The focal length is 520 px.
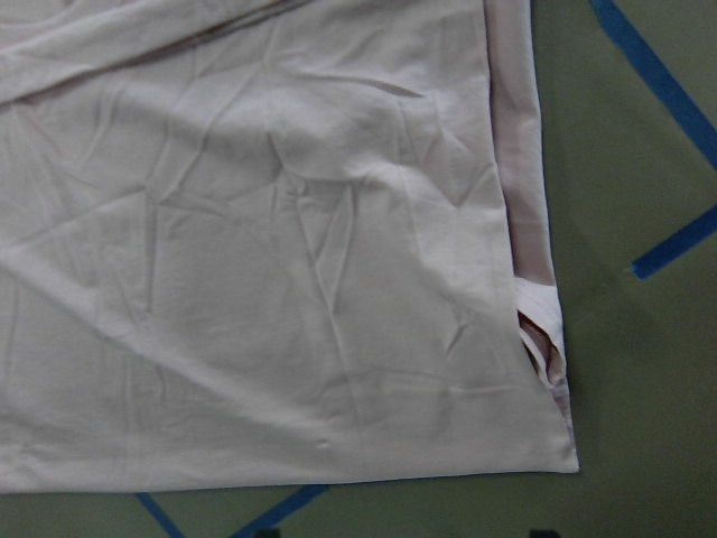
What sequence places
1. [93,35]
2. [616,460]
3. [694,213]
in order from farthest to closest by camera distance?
[93,35]
[616,460]
[694,213]

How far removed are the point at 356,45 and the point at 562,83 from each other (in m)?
0.101

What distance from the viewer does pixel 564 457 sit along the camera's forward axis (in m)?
0.272

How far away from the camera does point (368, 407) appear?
0.297m

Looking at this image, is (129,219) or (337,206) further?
(129,219)

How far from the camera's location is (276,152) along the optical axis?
0.907 feet

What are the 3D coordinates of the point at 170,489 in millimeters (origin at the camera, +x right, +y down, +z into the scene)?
(-126, 148, 345)

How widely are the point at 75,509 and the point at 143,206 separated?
0.234 meters

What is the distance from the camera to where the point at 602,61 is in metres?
0.237

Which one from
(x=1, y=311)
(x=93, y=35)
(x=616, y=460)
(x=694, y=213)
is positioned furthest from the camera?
(x=1, y=311)

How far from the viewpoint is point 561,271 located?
259 millimetres

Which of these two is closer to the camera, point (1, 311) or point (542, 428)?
point (542, 428)

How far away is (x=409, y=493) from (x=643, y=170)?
214mm

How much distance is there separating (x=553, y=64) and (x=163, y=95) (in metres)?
0.208

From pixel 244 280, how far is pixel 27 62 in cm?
18.7

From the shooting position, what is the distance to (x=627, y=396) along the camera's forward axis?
26.2 centimetres

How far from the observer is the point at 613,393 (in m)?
0.264

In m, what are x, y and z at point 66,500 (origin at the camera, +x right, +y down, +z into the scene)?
(-0.213, 0.169, 0.374)

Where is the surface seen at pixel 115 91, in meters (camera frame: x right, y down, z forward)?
(-0.141, -0.102, 0.299)

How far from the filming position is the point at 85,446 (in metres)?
0.354

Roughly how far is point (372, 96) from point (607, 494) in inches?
9.50

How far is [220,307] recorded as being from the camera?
30.8cm

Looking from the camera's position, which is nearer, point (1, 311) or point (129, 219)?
point (129, 219)
